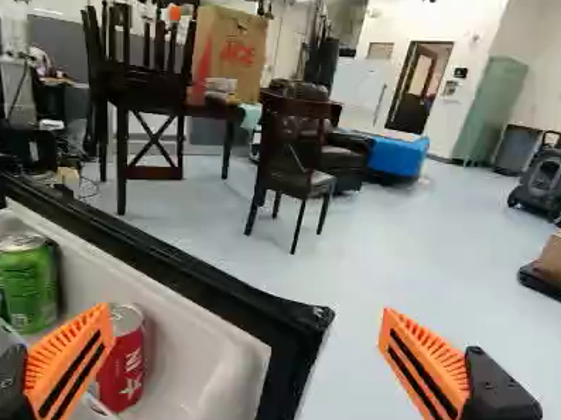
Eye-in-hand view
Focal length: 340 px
Prompt: Which direction, left or right in the image, do you nudge the green can at (28,266) to move it nearer the red can at (116,386)?
Response: right

Prompt: If motion from the red can at (116,386)'s position to the green can at (28,266)'s position continued one more equal step, would it end up to the left or right of the green can at (28,266)?
Response: left

Prompt: If you read the image row by row starting at the top edge, which of the red can at (116,386) or the green can at (28,266) comes up first?
Response: the green can

Prompt: In a y-up frame laid over the photo, is the y component of the offset vector from the green can at (28,266) toward the red can at (116,386) positive or negative?
Response: negative

